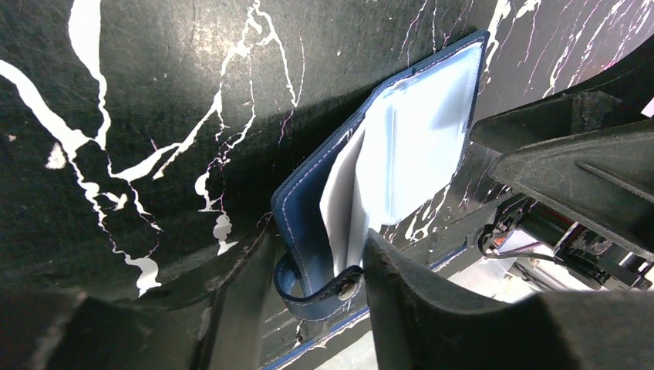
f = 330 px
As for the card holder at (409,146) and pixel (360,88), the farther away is the card holder at (409,146).
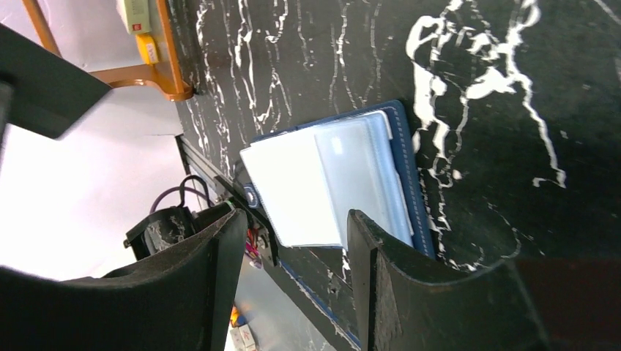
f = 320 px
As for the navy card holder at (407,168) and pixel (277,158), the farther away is pixel (277,158).
